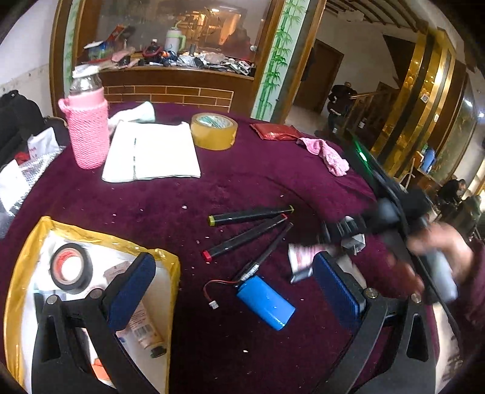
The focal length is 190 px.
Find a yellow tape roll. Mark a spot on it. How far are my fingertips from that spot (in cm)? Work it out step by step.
Where the fingertips would meet: pixel (232, 248), depth ≈ 13.1 cm
Yellow tape roll: pixel (212, 130), depth ≈ 37.5 cm
Ahead = object depth − fingertip depth = 37.5 − 13.1 = 24.4 cm
Right of the fingertips ≈ -4.3 cm
Down from the fingertips ≈ -18.0 cm
Total distance = √(ahead² + right² + down²) = √(24.4² + (-4.3)² + (-18.0)²) = 30.6 cm
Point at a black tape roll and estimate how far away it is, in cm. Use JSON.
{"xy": [81, 279], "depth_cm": 13.5}
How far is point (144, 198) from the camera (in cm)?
25.9
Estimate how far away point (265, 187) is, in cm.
35.1
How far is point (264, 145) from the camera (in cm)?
48.0
